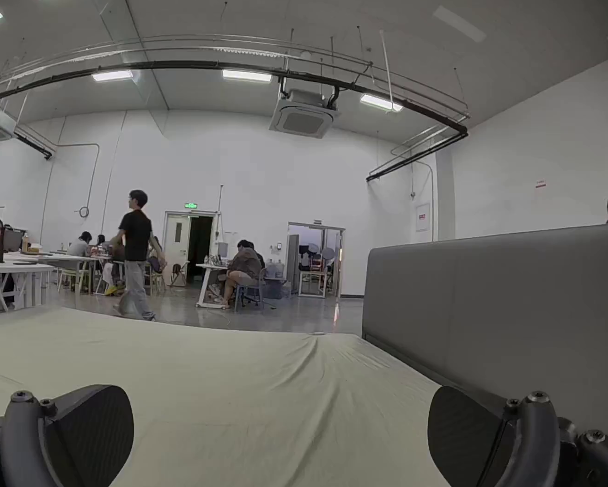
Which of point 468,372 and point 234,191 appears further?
point 234,191

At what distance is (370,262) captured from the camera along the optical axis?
58.10 inches

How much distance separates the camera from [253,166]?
7.306 m

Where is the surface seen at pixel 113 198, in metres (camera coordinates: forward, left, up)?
(6.160, 5.426, 1.398)

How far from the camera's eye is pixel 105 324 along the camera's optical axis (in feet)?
3.377

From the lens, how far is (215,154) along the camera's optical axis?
7.047 m

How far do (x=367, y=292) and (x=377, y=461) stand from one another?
110.8 cm

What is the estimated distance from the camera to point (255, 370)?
0.838 m

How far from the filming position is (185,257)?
6.726 metres

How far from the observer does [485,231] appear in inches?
246.65

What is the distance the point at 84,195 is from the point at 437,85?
32.816ft

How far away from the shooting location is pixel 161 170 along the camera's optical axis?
6608 mm

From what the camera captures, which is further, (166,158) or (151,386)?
(166,158)

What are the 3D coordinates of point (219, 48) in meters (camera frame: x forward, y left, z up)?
(3.206, 1.211, 3.043)

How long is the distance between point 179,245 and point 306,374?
6814 millimetres

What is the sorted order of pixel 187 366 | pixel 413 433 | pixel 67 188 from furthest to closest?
pixel 67 188 > pixel 187 366 > pixel 413 433

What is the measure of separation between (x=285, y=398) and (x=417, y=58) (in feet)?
20.672

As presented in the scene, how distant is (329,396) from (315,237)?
283.43 inches

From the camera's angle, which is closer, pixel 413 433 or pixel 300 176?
pixel 413 433

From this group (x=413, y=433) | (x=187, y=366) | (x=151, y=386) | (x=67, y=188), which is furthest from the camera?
(x=67, y=188)

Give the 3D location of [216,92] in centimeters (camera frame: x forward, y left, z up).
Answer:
(619.9, 229.4, 417.4)

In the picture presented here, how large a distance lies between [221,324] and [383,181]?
697.6cm

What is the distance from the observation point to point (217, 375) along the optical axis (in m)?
0.744
